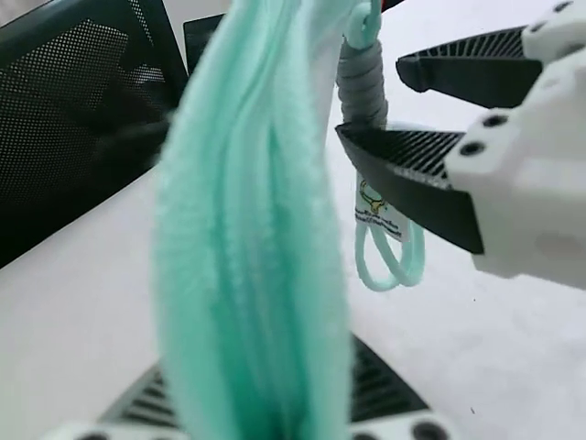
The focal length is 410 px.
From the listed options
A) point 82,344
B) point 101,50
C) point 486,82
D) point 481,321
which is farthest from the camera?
point 101,50

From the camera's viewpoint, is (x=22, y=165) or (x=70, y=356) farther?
(x=22, y=165)

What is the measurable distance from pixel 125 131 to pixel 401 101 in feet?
1.236

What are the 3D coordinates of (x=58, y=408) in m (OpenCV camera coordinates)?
(-0.157, 0.124, 0.276)

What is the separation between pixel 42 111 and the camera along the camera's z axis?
48.0 centimetres

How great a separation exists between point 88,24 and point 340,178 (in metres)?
0.338

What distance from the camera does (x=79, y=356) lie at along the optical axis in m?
0.299

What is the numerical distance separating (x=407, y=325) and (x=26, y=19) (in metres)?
0.467

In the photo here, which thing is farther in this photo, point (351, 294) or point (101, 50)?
point (101, 50)

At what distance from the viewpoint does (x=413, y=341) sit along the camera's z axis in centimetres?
22.6

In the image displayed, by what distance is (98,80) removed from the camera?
0.500 meters

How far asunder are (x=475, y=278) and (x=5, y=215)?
555 millimetres

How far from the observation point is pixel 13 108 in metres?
0.457

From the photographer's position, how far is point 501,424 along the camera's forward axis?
18.9 centimetres

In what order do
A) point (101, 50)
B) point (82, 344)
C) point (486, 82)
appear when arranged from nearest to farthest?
point (486, 82) → point (82, 344) → point (101, 50)

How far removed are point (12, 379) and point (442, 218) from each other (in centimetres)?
34.1

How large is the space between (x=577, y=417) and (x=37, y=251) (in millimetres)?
434

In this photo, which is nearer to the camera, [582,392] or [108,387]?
[582,392]

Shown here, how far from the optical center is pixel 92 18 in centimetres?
45.0

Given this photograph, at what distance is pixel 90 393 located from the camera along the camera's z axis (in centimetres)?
27.5

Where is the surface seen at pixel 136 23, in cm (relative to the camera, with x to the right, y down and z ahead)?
(-18.2, -23.0, 48.2)

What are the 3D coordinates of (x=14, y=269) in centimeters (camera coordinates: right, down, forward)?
(-26.4, 4.5, 39.2)

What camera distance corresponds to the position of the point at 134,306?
1.024 ft
